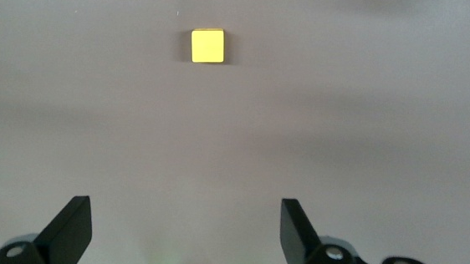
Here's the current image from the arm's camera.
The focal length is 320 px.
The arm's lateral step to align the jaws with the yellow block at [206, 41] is 1 cm right.
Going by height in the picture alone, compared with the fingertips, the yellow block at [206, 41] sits higher.
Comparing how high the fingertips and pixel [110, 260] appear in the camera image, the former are higher.
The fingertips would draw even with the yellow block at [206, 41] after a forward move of 34 cm.
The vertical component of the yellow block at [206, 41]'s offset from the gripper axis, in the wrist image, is 9 cm up.
